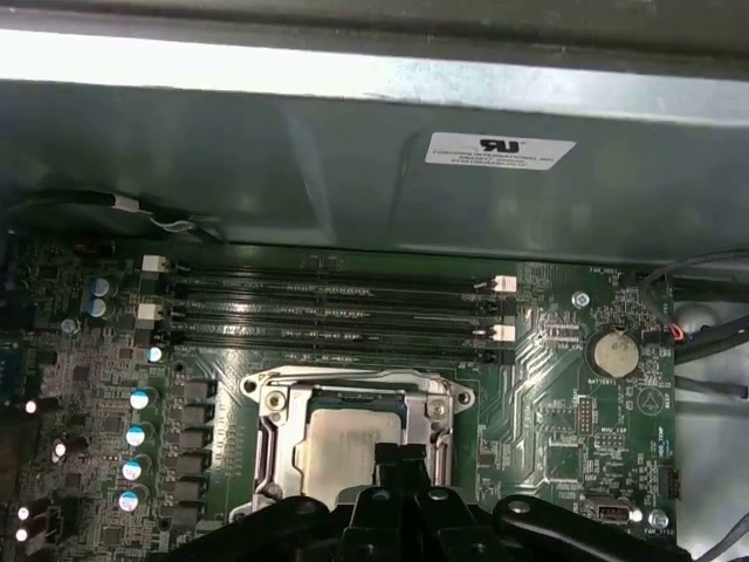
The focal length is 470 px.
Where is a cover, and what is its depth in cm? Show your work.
Position in the image: (282, 434)
Edge pixels: (257, 438), (451, 435)
Size in pixels = sqrt((451 - 257)**2 + (438 - 435)**2) = 194 px
Real size ~ 8.2 cm
Depth = focal length * real size / size in pixels = 470 * 8.2 / 194 = 19.9 cm
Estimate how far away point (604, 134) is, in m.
0.091
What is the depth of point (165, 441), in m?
0.199
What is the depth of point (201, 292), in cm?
20.5
